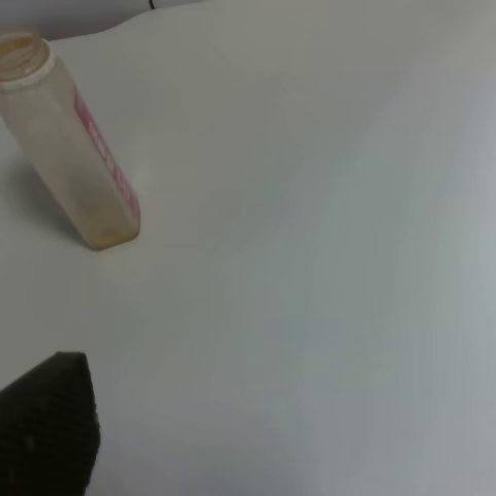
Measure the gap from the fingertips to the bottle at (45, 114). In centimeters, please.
Approximately 28.8 cm.

